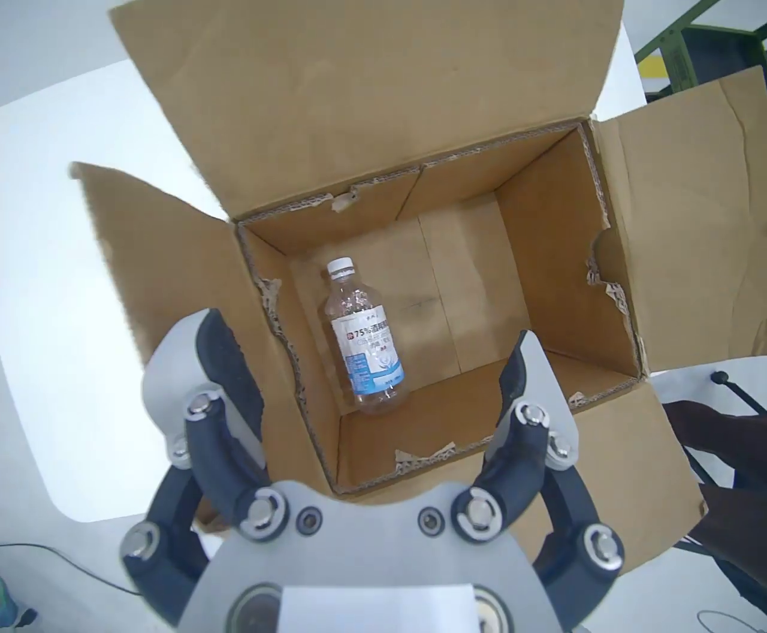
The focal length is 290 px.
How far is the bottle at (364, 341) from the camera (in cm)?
33.6
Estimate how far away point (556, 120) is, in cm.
22.0
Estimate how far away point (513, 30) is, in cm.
16.4
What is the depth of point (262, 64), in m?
0.14
